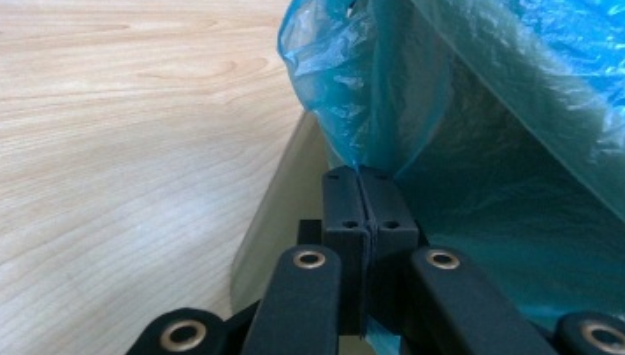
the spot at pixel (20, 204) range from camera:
199 millimetres
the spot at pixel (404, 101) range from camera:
103 millimetres
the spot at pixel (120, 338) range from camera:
182 millimetres
